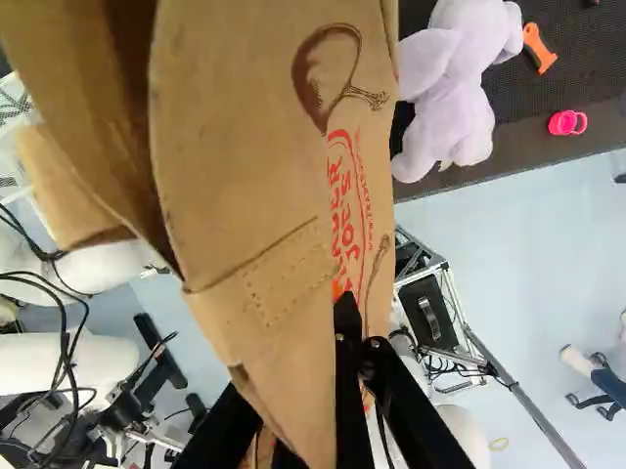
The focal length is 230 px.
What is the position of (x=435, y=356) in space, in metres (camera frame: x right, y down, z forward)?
(0.399, 0.397, 0.825)

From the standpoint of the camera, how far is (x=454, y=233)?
49.64 inches

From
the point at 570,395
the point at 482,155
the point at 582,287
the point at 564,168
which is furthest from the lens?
the point at 570,395

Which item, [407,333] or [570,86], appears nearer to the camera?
[570,86]

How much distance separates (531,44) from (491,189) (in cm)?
85.8

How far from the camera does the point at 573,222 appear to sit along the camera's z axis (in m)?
1.239

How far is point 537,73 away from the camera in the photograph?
1.604ft

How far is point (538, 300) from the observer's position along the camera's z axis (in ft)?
4.549

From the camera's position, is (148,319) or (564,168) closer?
(564,168)

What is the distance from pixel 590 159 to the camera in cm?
113.9

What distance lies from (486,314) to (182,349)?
190.8 centimetres

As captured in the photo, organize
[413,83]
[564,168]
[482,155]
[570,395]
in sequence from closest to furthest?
[413,83] < [482,155] < [564,168] < [570,395]

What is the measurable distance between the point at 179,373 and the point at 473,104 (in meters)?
1.985

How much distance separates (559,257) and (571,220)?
8.44 inches

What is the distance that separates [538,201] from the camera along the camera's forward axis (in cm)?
120.8

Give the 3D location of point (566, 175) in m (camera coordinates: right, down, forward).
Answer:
(1.241, -0.349, 1.165)

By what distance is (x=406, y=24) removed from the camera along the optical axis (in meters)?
0.458

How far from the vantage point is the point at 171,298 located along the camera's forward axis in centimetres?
136.6

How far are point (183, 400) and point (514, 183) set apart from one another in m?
2.432

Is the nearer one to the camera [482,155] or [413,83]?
[413,83]

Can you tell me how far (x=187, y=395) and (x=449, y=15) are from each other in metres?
2.169

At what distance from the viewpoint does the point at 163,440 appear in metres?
0.479

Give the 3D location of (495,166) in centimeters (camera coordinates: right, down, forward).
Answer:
(40.8, -18.3, 55.1)
